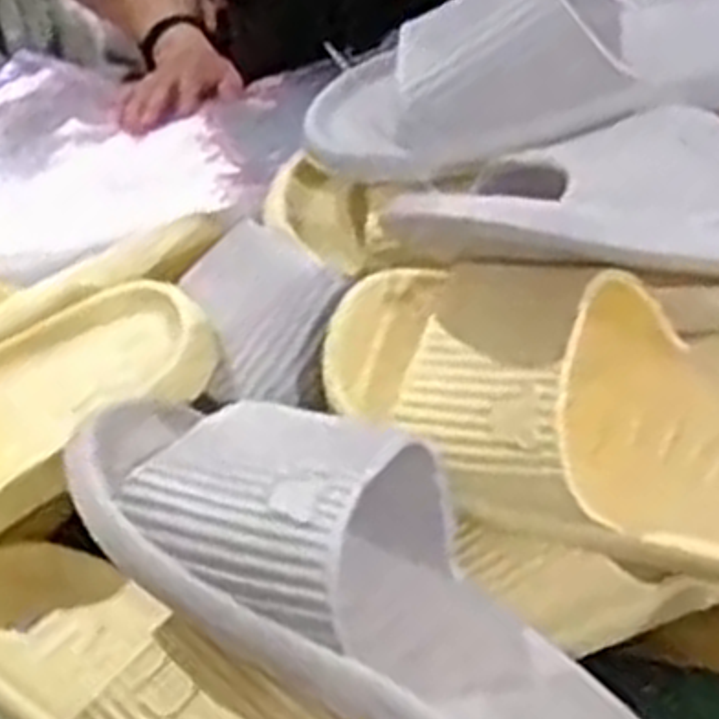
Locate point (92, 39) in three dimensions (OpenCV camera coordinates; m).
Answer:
(-0.296, -0.355, 1.645)

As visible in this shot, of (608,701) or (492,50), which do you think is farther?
(492,50)

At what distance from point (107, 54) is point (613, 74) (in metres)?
1.037

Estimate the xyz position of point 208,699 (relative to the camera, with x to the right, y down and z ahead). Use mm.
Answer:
(-57, 127, 538)

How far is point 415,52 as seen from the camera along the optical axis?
675mm

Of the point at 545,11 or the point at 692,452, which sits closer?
the point at 692,452

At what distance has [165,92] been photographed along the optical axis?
118.2 cm

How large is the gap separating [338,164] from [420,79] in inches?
2.24

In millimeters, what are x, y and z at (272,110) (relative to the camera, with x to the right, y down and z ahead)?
(-69, -196, 1168)

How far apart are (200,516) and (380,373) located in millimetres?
124

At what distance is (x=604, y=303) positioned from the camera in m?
0.587

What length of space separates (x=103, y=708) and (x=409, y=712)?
12.5 centimetres

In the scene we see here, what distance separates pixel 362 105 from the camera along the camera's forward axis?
0.690m

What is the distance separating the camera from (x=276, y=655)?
1.694 ft

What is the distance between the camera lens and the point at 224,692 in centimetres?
53.7

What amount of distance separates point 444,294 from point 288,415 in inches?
3.88

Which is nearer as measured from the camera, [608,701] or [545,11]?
[608,701]

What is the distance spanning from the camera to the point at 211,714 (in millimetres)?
536

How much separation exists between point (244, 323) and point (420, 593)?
0.164 meters

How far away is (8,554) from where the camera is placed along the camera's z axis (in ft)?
2.181

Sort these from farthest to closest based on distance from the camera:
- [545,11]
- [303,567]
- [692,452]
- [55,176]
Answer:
[55,176] → [545,11] → [692,452] → [303,567]

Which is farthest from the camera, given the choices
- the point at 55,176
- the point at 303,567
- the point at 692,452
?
the point at 55,176

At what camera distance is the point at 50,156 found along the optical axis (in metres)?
1.089
